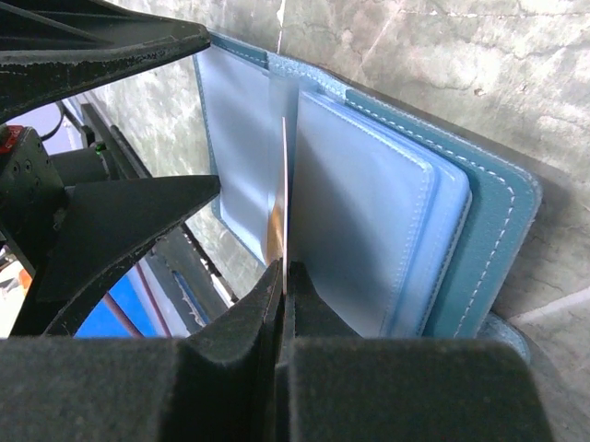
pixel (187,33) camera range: 0.145 m
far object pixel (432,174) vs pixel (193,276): pixel (193,276)
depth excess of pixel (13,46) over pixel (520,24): 0.050 m
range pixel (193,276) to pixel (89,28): 0.212 m
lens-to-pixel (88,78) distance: 0.124 m
